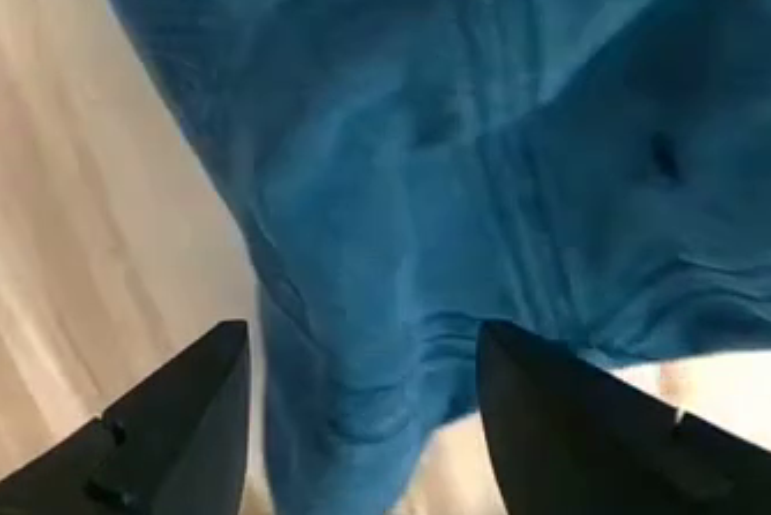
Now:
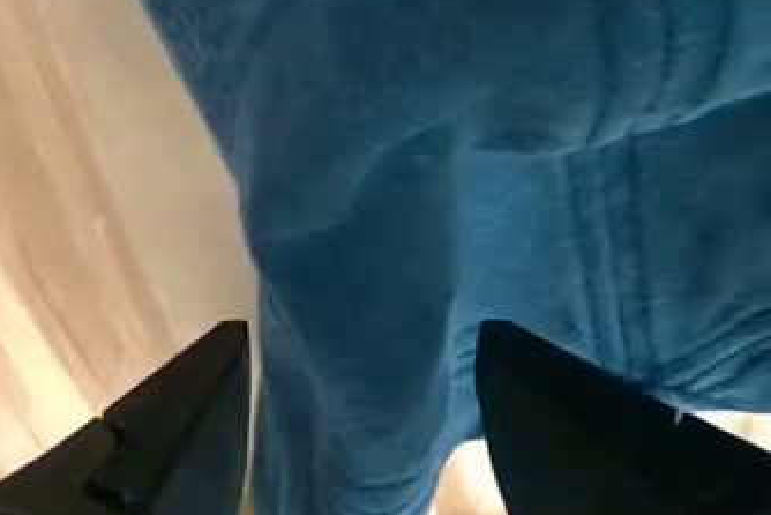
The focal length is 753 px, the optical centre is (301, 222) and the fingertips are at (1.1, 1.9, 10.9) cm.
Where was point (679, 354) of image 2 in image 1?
[597, 317]
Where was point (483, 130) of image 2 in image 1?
[417, 127]
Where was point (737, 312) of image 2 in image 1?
[634, 276]
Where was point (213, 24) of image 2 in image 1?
[221, 78]
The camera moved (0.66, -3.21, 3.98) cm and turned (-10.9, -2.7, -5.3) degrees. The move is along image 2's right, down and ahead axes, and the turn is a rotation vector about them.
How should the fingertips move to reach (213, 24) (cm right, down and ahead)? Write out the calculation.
Same point in image 1: (221, 78)
Lens distortion: small
Corrected for the turn = (221, 78) rotated by (10.9, 2.7, 5.3) degrees = (274, -83)
Shift in y = -83 − 24 = -107 px
Pixels from centre = -83 − 222 = -305 px
Depth = (focal length × move down − pixels from centre × move ahead) ÷ shift = (753 × (-3.21) − (-305) × 3.98) ÷ (-107) = (-2417.13 − (-1213.9)) ÷ (-107) = -1203.23 ÷ (-107) = 11.2 cm
Right of the camera = (x − centre x) × depth ÷ focal length = (213 − 301) × 11.2 ÷ 753 = -1.3 cm
Down from the camera = (y − centre y) × depth ÷ focal length = (24 − 222) × 11.2 ÷ 753 = -2.9 cm
From the fingertips = (right, down, depth) − fingertips = (-1.3, -2.9, 11.2) − (1.1, 1.9, 10.9) = (-2.4, -4.8, 0.3) cm
If I closed now, would that point be between the fingertips? no
